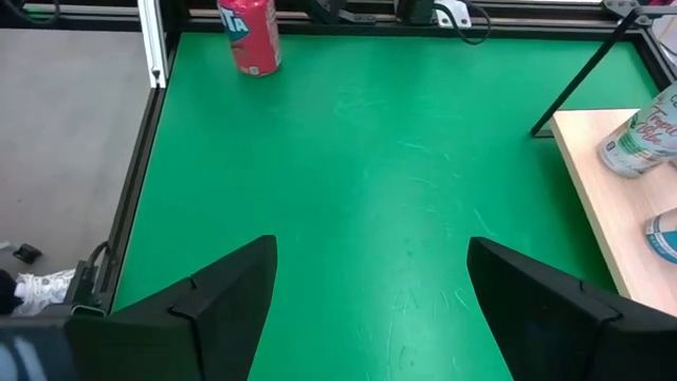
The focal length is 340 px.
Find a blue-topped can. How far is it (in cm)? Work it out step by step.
Location: (661, 225)
Opposite edges: (661, 214), (661, 256)
Apparent size = 256 - 214 = 42 px
Real size: about 4.3 cm
Distance = focal length * real size / apparent size = 340 * 4.3 / 42 = 34.8 cm
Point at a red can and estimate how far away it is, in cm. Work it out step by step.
Location: (259, 49)
Opposite edges: (230, 39), (277, 32)
Apparent size = sqrt((277 - 230)^2 + (39 - 32)^2) = 48 px
Real size: about 5.8 cm
Distance = focal length * real size / apparent size = 340 * 5.8 / 48 = 41.1 cm
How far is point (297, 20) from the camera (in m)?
0.513
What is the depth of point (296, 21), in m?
0.512
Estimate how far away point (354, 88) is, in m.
0.478
